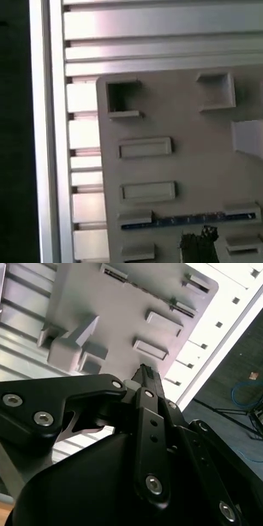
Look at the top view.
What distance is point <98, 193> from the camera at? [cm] approx. 37.6 centimeters
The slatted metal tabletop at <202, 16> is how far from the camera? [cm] approx. 36.0 centimeters
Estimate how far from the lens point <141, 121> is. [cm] approx. 36.2 centimeters
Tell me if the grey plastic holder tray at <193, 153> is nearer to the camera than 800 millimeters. yes
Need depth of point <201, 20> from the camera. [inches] approx. 14.2 inches
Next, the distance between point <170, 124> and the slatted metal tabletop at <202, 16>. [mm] approx. 124 millimeters
